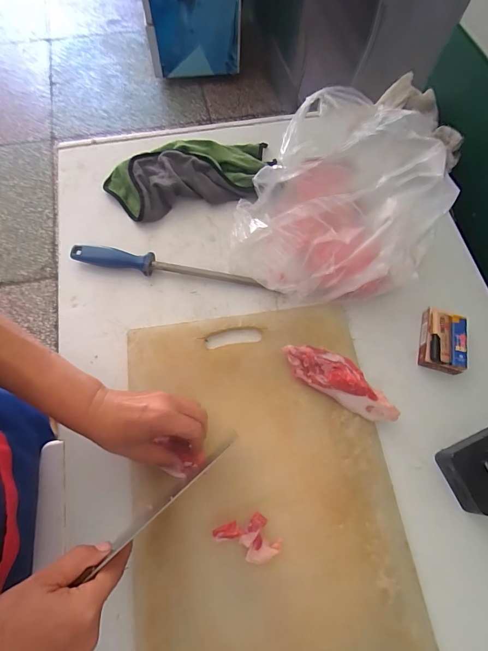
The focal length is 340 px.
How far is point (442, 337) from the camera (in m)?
0.48
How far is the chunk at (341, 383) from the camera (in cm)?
46.5
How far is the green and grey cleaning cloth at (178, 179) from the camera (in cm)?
59.8
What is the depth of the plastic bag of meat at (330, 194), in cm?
49.3
